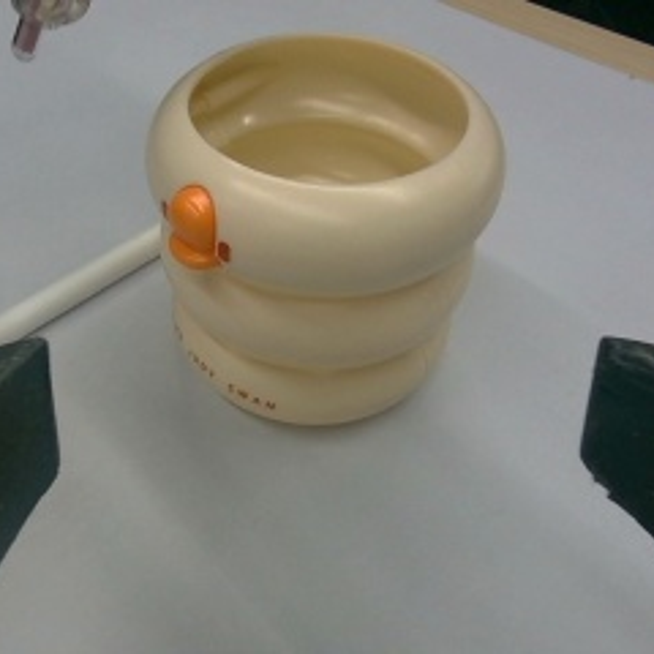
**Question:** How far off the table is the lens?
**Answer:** About 18.4 cm

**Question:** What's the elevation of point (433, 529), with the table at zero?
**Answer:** About 0.0 cm

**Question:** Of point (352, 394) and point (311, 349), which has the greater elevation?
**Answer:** Point (311, 349)

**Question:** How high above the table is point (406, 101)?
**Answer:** About 8.2 cm

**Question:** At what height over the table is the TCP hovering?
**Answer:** About 9.1 cm

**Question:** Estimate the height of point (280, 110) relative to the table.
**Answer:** About 7.5 cm

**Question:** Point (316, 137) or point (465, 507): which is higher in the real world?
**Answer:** Point (316, 137)

